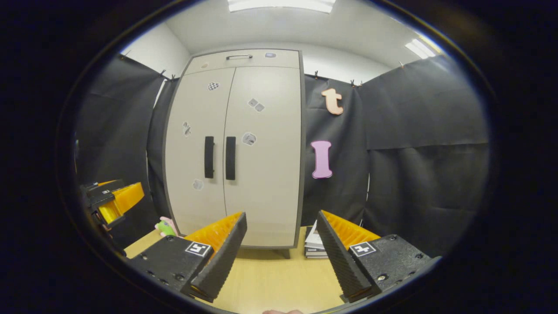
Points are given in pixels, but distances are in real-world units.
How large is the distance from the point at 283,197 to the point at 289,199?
0.023 metres

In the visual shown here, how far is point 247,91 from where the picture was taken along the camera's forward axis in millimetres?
431

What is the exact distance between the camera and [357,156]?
1060 millimetres

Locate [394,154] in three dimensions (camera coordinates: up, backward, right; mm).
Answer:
(50, -806, 880)

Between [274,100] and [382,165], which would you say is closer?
[274,100]

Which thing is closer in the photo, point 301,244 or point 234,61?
point 234,61

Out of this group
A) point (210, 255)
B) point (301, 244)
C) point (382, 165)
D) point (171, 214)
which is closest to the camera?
point (210, 255)

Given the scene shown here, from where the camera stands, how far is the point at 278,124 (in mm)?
441

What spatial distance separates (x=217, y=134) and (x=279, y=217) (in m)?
0.390

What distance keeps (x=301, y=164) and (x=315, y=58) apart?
1.408 m

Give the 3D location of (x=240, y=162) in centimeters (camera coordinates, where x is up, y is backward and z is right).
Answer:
(-0.8, -44.0, -12.8)

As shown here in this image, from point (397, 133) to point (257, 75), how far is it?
103.0 cm

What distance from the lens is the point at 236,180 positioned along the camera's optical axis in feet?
1.450

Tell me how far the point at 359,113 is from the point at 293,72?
3.023 ft

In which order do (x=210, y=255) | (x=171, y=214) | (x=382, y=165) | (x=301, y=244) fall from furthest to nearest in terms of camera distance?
(x=382, y=165) > (x=301, y=244) > (x=171, y=214) > (x=210, y=255)

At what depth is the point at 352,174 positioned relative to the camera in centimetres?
106.0

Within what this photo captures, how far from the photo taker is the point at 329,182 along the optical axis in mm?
1047

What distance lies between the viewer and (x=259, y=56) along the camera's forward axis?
17.04 inches

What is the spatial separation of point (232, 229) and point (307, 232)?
0.787m

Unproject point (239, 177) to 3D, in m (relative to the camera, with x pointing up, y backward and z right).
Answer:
(-0.064, -0.443, -0.131)

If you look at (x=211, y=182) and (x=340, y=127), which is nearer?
(x=211, y=182)

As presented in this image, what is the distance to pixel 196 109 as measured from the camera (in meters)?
0.414

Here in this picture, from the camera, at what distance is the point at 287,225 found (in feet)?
1.545
